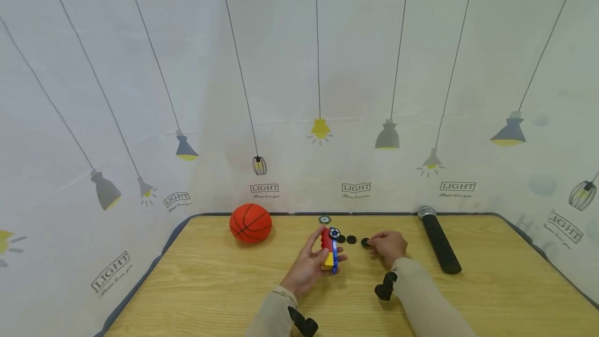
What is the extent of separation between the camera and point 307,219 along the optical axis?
0.79 metres

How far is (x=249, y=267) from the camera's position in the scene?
24.14 inches

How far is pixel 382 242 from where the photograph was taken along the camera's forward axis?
561 mm

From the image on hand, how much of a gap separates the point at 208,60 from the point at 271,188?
0.42 meters

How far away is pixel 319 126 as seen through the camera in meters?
0.63

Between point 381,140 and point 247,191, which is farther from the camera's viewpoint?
point 247,191

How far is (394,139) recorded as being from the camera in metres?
0.64

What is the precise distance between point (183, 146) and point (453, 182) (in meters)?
0.79

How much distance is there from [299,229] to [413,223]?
0.35m

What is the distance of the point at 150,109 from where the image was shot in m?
0.59

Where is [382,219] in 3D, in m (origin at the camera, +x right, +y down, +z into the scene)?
(0.266, 0.179, 0.746)

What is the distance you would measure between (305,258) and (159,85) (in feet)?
1.91

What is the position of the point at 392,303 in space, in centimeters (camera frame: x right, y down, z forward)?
(19.8, 31.7, 49.7)

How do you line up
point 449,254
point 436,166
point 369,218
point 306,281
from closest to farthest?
point 306,281, point 449,254, point 436,166, point 369,218

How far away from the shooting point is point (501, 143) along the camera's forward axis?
1.988 feet

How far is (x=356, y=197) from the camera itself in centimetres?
73.8

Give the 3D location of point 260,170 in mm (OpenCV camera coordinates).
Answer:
(-118, 7, 724)

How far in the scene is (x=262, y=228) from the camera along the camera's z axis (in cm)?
65.6

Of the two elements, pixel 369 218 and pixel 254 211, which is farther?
pixel 369 218

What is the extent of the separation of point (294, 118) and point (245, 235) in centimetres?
37.5

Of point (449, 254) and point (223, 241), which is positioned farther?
point (223, 241)

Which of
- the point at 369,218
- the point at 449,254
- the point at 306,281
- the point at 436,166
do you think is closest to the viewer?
the point at 306,281

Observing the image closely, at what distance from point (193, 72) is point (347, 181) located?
0.52 meters
